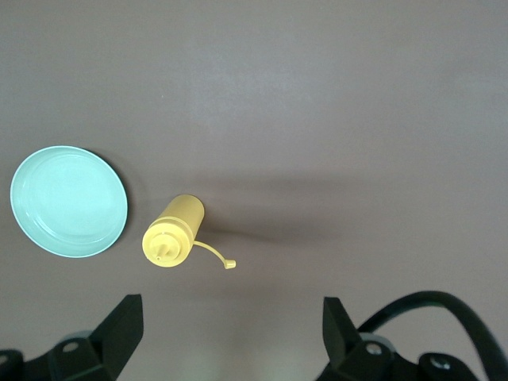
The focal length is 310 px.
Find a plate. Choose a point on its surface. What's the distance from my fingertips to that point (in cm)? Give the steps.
Where the fingertips would meet: pixel (235, 303), depth ~ 16.4 cm
Plate: pixel (67, 196), depth ~ 54.3 cm
Forward = object depth - fingertip depth = 54.3 - 16.4 = 37.9 cm
Right of the fingertips ~ -32.4 cm
Down from the fingertips ~ -5.1 cm
Total distance = sqrt(forward**2 + right**2 + down**2) = sqrt(37.9**2 + (-32.4)**2 + (-5.1)**2) = 50.1 cm
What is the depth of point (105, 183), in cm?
53.8
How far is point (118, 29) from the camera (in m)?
0.489
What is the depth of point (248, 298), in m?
0.593
